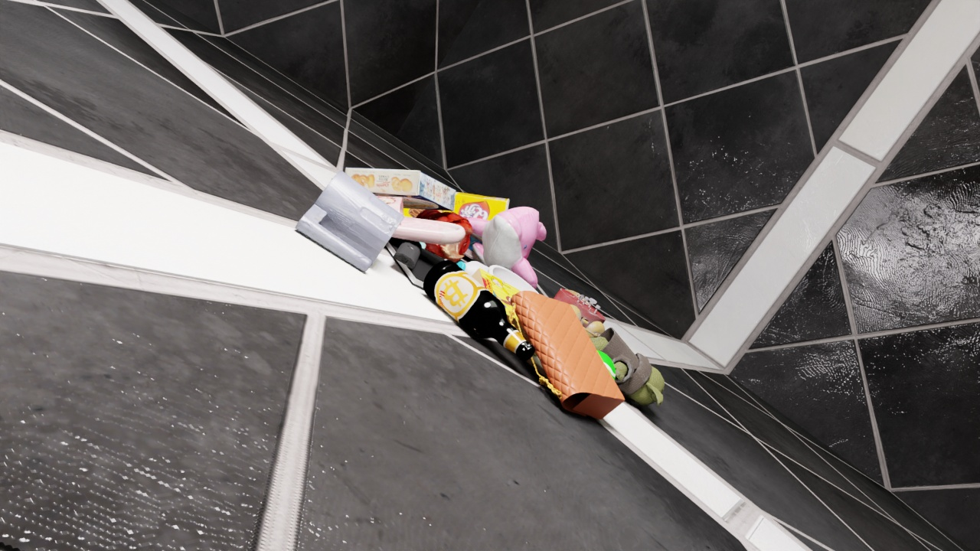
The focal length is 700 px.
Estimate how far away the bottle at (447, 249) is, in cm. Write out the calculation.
Edges: (417, 218), (465, 218)
Real size ≈ 8.7 cm
Size in the image = 465 − 417 = 48 px
Distance = focal length × real size ÷ size in the image = 700 × 8.7 ÷ 48 = 126.9 cm
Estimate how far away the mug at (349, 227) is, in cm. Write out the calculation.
Edges: (316, 199), (384, 246)
Real size ≈ 10.8 cm
Size in the image = √((384 − 316)² + (246 − 199)²) = 83 px
Distance = focal length × real size ÷ size in the image = 700 × 10.8 ÷ 83 = 91.1 cm
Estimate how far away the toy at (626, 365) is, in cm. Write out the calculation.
Edges: (609, 327), (653, 403)
Real size ≈ 14.6 cm
Size in the image = √((653 − 609)² + (403 − 327)²) = 88 px
Distance = focal length × real size ÷ size in the image = 700 × 14.6 ÷ 88 = 116.1 cm
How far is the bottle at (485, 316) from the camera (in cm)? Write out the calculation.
Edges: (432, 267), (529, 358)
Real size ≈ 17.7 cm
Size in the image = √((529 − 432)² + (358 − 267)²) = 133 px
Distance = focal length × real size ÷ size in the image = 700 × 17.7 ÷ 133 = 93.2 cm
